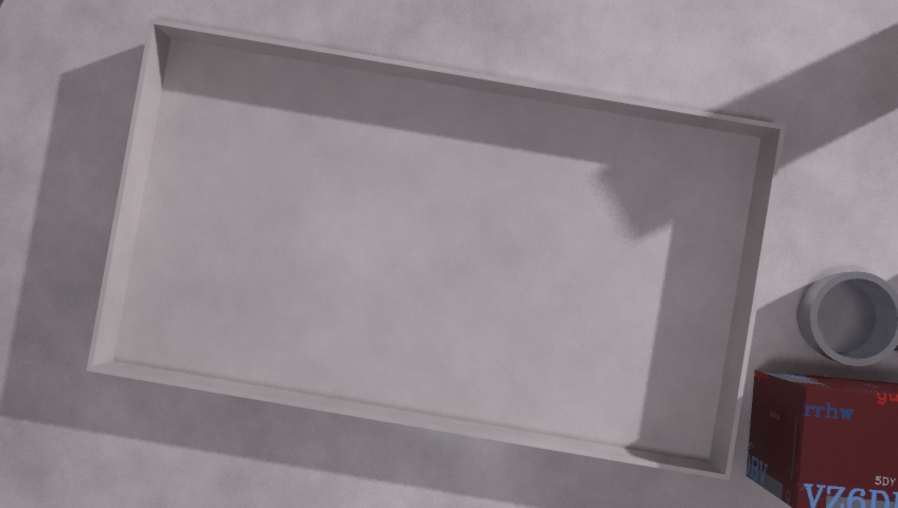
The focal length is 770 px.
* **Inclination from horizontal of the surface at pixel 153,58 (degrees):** 89 deg
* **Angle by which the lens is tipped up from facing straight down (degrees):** 1 deg
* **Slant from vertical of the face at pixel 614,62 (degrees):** 90 deg
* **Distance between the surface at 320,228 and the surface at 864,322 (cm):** 28.1 centimeters
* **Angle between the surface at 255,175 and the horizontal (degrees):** 0 deg
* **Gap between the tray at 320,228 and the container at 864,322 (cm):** 2.9 centimeters
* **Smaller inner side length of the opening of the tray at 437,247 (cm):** 16.8 centimeters
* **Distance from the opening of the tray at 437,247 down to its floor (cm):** 2.4 centimeters
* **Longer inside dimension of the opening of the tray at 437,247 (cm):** 30.7 centimeters
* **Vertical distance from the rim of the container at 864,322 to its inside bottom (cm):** 1.7 centimeters
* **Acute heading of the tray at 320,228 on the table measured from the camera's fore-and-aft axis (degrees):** 79 deg
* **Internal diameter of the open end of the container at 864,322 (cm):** 3.9 centimeters
